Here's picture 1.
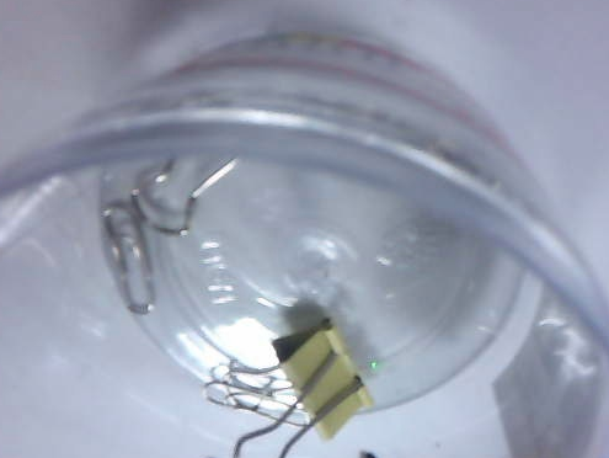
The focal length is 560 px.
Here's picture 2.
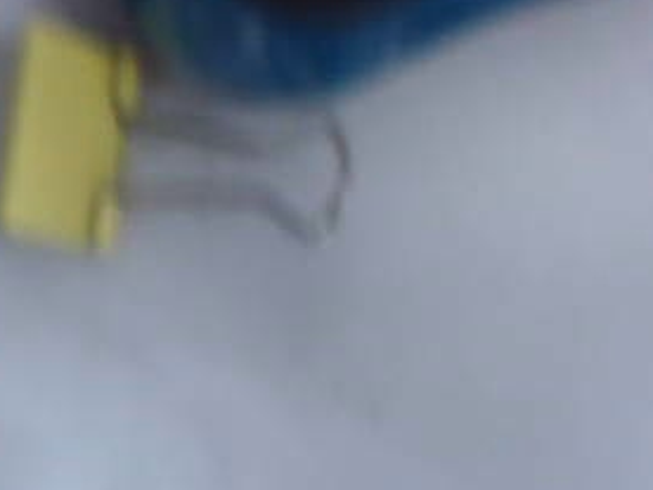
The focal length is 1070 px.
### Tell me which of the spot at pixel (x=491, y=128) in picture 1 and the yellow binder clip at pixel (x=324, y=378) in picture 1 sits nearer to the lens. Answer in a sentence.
Pretty sure it's the spot at pixel (x=491, y=128) in picture 1.

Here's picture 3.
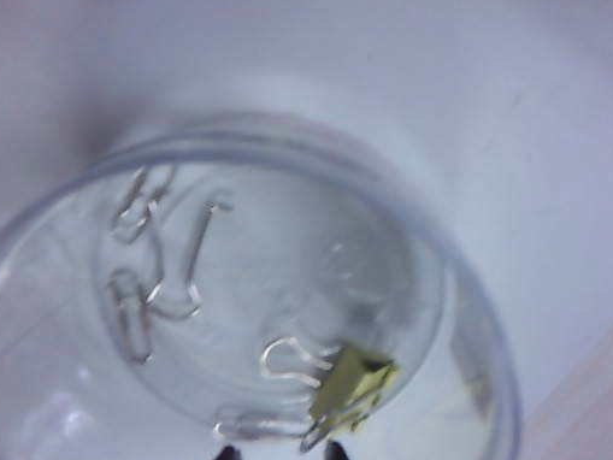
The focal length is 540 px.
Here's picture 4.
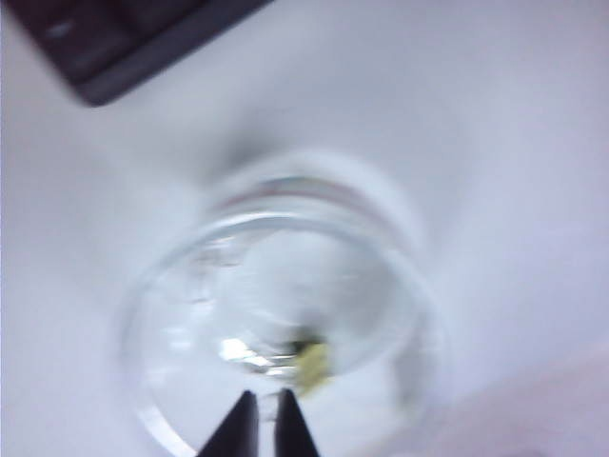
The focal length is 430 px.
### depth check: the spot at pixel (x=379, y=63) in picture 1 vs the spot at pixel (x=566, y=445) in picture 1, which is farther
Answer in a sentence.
That would be the spot at pixel (x=566, y=445) in picture 1.

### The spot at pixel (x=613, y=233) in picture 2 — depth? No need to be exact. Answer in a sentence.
I'd say 6 inches.

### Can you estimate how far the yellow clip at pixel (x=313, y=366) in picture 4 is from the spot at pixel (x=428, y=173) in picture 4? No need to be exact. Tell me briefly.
Looks like 4 inches.

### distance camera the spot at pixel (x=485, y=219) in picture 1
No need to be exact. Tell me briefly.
Looks like 5 inches.

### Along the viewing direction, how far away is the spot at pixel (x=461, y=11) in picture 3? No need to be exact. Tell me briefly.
Somewhere near 5 inches.

